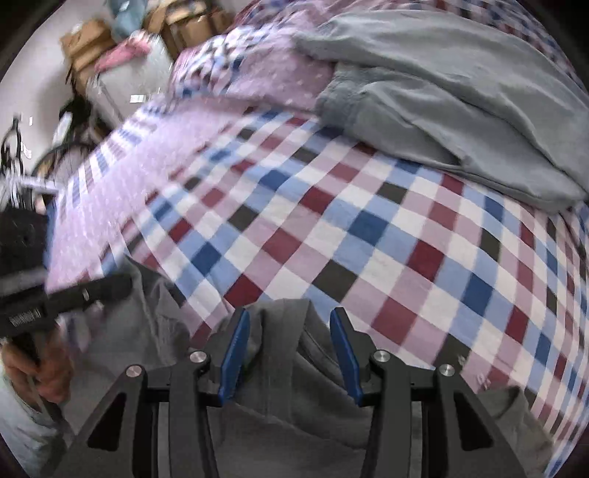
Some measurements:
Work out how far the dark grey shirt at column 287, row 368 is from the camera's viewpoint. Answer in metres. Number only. 0.122
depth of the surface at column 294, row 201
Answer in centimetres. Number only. 19.0
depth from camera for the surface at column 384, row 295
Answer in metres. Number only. 0.138
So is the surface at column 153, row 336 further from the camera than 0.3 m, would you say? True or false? false
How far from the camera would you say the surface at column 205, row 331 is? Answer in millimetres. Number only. 155
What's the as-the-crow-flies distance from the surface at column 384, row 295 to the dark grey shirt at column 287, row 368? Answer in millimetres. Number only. 76
